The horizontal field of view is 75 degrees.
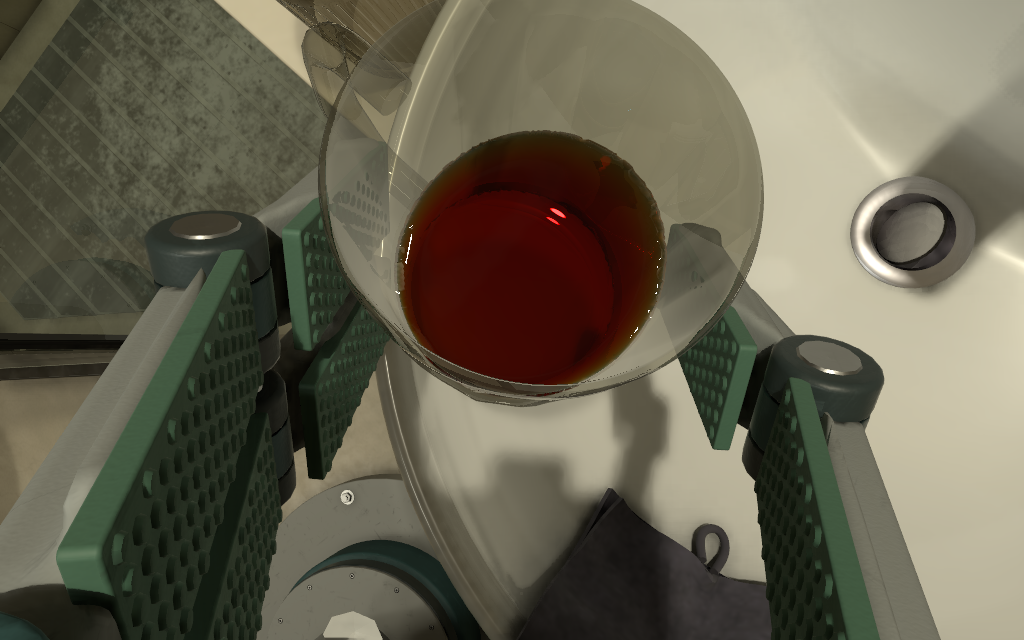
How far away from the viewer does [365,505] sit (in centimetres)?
117.6

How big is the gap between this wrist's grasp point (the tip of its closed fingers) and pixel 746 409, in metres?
0.063

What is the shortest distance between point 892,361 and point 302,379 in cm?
34.0

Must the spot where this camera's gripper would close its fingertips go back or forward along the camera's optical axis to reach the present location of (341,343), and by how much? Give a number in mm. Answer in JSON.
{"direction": "back", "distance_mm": 21}

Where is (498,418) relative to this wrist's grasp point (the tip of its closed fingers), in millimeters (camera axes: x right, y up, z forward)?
(-10, -59, 162)

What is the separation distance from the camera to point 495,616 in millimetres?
272

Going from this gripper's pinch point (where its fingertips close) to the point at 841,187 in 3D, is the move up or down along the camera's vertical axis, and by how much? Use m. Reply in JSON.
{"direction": "up", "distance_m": 0.066}

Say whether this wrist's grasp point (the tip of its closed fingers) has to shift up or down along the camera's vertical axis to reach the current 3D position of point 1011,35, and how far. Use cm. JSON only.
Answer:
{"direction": "up", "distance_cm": 11.8}

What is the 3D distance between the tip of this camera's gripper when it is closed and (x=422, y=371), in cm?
13.9

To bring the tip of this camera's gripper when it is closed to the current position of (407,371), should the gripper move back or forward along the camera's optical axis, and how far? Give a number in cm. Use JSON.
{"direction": "forward", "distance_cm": 11.6}

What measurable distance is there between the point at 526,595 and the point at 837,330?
22.5 cm

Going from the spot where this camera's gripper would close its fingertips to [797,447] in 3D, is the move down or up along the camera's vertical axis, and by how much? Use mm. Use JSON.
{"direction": "down", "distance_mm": 29}

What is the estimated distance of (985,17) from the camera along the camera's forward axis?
0.299 m

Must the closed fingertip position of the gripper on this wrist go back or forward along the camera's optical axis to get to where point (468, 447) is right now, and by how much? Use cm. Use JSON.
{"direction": "forward", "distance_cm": 14.1}

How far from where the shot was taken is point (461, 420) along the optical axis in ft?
1.048

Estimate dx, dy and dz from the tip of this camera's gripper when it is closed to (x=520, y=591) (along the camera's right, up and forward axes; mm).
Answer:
(0, -127, 116)

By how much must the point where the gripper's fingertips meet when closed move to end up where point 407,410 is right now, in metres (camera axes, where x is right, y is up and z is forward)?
(-0.048, -0.048, 0.111)

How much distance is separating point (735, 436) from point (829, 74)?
0.679 ft

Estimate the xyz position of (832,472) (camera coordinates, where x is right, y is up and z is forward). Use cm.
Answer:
(4.7, -2.2, 9.8)

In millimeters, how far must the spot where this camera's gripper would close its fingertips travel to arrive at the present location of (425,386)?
139
